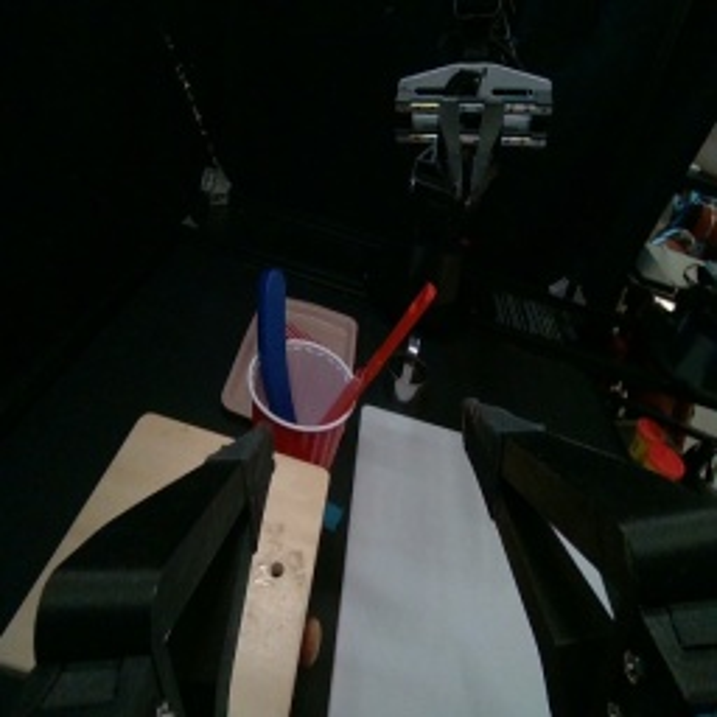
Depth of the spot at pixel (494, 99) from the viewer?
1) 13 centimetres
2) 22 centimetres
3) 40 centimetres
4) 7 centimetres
3
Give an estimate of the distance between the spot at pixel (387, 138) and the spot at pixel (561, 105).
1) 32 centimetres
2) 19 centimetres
1
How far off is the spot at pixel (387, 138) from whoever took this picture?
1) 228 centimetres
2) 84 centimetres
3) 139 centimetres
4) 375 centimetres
2
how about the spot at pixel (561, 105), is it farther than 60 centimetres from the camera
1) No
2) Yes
2
